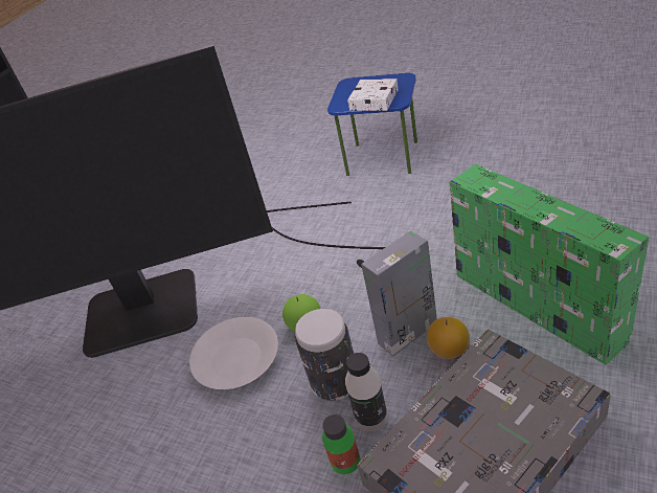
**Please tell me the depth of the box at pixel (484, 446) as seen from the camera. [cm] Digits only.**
79.7

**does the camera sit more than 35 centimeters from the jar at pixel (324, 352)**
Yes.

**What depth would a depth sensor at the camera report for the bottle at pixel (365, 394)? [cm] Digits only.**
84.2

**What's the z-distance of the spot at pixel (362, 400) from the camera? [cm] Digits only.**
85.1

